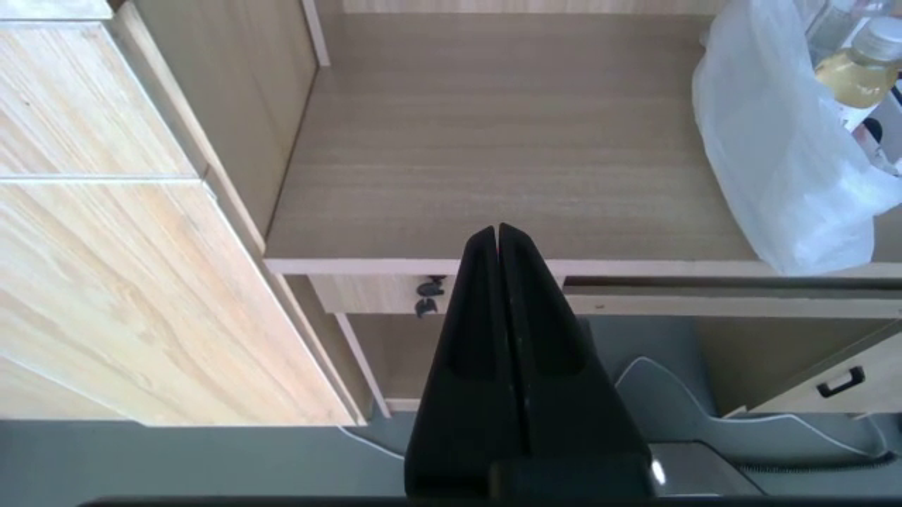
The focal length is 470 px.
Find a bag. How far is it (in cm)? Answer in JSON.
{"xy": [782, 141], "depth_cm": 43.6}
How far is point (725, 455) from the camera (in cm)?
106.7
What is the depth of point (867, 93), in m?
0.427
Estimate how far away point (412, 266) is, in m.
0.496
